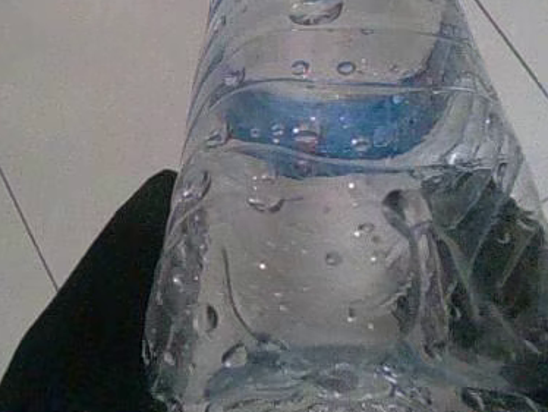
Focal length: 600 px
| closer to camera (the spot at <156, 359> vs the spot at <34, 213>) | the spot at <156, 359> |
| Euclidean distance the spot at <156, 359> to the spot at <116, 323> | 0.006 meters |
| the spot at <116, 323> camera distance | 0.068 meters |
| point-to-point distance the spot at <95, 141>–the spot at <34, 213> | 0.114 meters |
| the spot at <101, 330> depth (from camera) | 0.067 meters |
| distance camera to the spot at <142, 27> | 0.673 meters |
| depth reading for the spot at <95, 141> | 0.682 meters |
